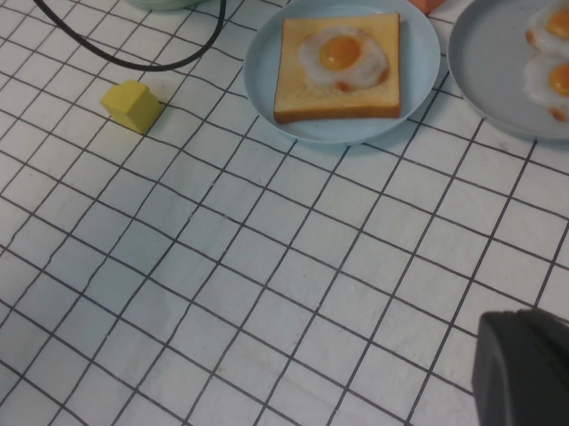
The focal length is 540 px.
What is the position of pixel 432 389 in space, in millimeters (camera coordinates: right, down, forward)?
(106, 126, 381)

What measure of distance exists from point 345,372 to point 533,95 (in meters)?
0.293

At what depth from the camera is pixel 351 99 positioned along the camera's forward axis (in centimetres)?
47.9

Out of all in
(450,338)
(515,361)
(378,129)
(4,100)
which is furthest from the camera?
(4,100)

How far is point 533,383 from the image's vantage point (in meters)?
0.086

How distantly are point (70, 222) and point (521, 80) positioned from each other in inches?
17.18

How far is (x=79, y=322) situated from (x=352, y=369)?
0.236 m

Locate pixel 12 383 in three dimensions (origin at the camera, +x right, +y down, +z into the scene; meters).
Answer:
(-0.225, 0.142, 0.452)

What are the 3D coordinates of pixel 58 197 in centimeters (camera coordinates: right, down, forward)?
(-22.0, -1.5, 53.3)

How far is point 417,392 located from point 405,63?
30.4cm

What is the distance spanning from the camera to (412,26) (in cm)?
52.4

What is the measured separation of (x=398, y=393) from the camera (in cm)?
38.4

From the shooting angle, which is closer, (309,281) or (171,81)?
(309,281)

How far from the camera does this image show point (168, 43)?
0.601 metres

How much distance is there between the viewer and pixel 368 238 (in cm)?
44.7

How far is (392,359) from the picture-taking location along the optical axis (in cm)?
39.7

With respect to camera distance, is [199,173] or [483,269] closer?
[483,269]

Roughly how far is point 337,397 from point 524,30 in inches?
14.93

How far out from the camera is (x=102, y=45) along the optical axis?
0.620 m

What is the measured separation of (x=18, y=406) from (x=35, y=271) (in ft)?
0.390

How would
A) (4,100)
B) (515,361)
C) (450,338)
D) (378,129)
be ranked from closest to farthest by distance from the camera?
1. (515,361)
2. (450,338)
3. (378,129)
4. (4,100)

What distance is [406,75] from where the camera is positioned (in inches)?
19.97

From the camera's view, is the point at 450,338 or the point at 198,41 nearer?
the point at 450,338
